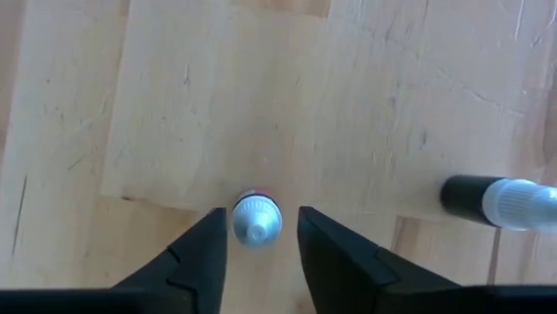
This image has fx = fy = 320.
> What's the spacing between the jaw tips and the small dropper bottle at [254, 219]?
0.006 m.
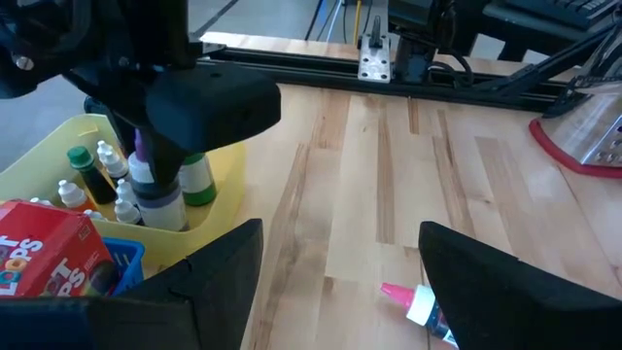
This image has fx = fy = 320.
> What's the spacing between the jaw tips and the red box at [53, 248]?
0.142 m.
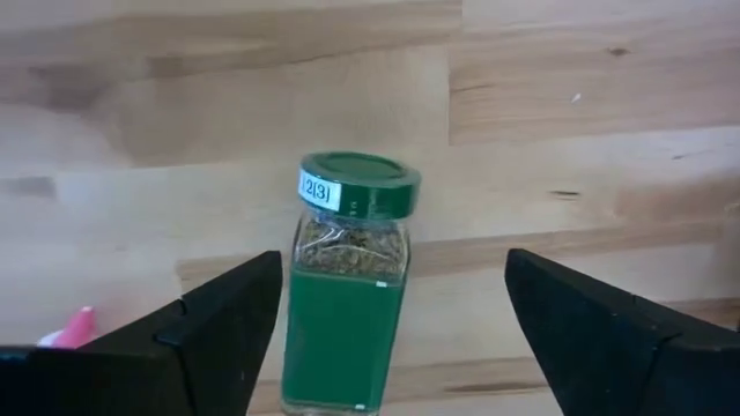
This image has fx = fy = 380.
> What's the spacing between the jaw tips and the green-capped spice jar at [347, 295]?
0.034 m.
